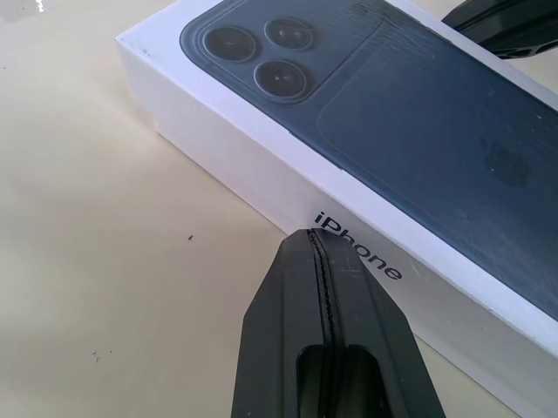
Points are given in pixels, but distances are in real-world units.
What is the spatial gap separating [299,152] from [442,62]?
64mm

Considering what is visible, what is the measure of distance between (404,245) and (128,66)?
9.2 centimetres

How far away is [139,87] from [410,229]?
0.295 feet

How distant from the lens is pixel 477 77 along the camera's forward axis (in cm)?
11.3

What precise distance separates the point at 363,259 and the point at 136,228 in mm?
73

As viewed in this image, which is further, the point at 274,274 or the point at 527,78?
the point at 527,78

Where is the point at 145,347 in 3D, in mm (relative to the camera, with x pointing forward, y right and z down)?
(98, -39, 39)

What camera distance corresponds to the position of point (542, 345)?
0.077 meters

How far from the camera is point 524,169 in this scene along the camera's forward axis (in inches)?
3.81

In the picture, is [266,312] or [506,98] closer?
[266,312]

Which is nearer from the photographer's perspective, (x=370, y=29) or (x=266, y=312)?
(x=266, y=312)

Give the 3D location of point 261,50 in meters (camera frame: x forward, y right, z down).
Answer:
(0.100, -0.005, -0.047)

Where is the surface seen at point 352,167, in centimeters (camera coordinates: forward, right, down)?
(8.9, 1.9, -1.1)

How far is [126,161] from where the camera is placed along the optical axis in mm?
122

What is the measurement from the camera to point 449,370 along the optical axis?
111 millimetres

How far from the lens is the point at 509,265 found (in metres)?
0.084

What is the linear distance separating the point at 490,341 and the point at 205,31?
11.6 centimetres

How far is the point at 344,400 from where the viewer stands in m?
0.061

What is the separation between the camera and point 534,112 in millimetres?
111

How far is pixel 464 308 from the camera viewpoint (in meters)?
0.085
